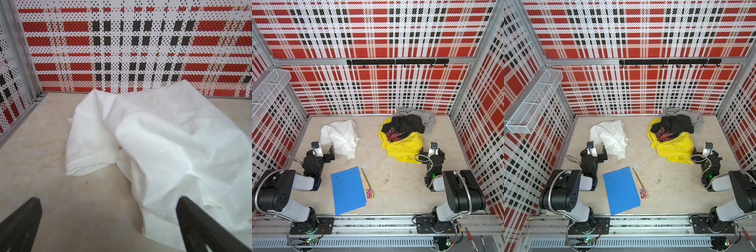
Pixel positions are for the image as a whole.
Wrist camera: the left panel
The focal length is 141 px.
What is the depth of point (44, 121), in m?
0.350
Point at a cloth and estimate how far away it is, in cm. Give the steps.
Position in the image: (165, 140)
Opposite edges: (143, 217), (225, 114)
Apparent size = √((225 − 143)² + (217 − 114)²) = 132 px
Actual size ≈ 16.7 cm
Distance from the camera = focal length × actual size / apparent size = 141 × 16.7 / 132 = 17.8 cm
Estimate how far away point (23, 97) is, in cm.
46.8
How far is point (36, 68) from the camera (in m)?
0.470
